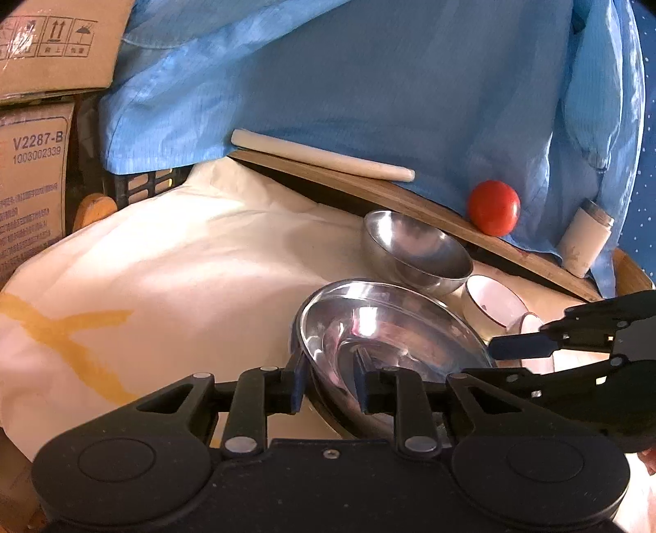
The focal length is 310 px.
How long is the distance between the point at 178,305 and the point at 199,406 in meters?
0.15

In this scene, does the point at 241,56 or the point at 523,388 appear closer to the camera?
the point at 523,388

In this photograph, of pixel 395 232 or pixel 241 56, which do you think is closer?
pixel 241 56

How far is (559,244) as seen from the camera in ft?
1.23

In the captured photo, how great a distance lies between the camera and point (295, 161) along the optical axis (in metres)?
0.35

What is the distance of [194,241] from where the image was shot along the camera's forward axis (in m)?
0.28

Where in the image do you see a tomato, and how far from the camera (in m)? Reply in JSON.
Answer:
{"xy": [494, 207], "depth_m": 0.324}

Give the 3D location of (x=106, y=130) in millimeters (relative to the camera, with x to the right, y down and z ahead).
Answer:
(-200, -137, 194)

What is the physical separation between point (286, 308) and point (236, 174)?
21.4cm

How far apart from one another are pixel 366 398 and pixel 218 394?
0.05 metres

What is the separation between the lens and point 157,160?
0.880ft

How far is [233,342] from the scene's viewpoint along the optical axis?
203mm

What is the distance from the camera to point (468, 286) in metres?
0.30

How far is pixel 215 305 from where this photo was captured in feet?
0.73

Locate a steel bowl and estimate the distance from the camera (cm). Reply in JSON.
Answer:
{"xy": [414, 254], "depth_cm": 33.5}

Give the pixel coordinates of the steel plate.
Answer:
[394,328]

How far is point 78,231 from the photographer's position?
193 millimetres

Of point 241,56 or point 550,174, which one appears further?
point 550,174

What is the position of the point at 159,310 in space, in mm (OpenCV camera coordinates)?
(-123, 19, 196)

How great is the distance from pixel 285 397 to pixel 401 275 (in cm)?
20.2
